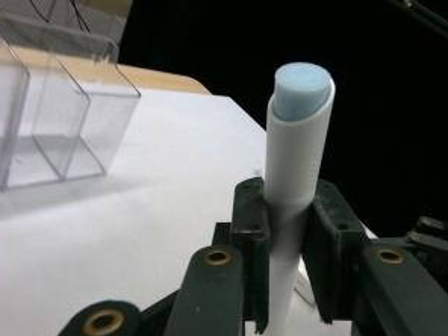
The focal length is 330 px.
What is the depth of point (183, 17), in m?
1.263
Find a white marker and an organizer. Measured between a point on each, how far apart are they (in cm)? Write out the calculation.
White marker: pixel (301, 102), depth ≈ 6.9 cm
Organizer: pixel (58, 94), depth ≈ 20.6 cm
Offset in the image plane ≈ 13.9 cm
Depth offset = 20.6 − 6.9 = 13.7 cm
Total distance = √(offset in the image plane² + depth offset²) = √(13.9² + 13.7²) = 19.5 cm
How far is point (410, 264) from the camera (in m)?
0.067
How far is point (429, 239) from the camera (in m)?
0.208
